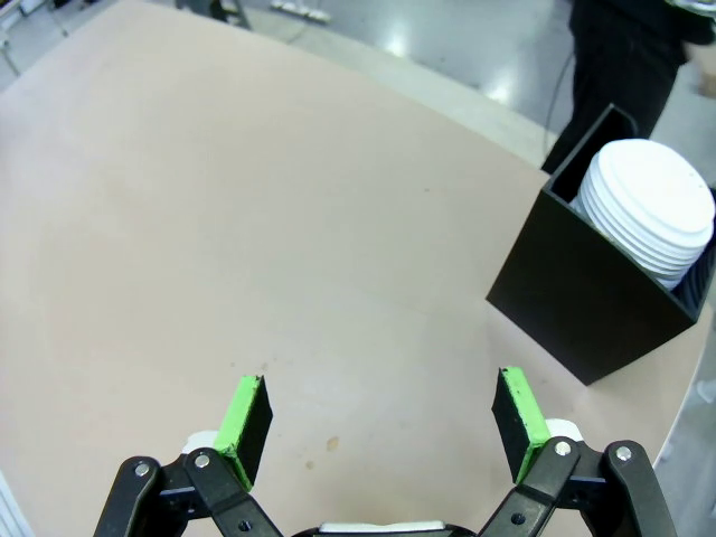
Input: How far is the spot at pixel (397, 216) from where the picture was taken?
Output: 0.358 m.
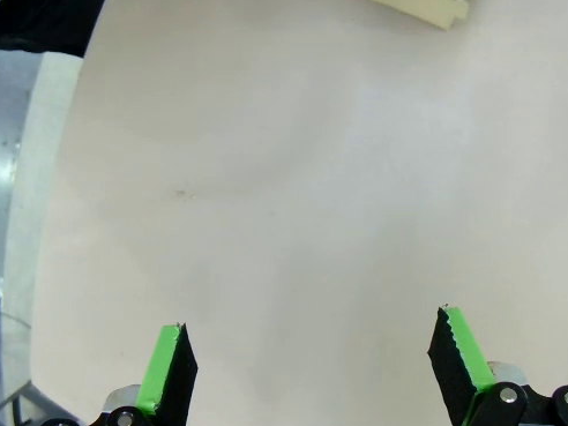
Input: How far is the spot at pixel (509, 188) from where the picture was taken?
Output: 0.321 m.
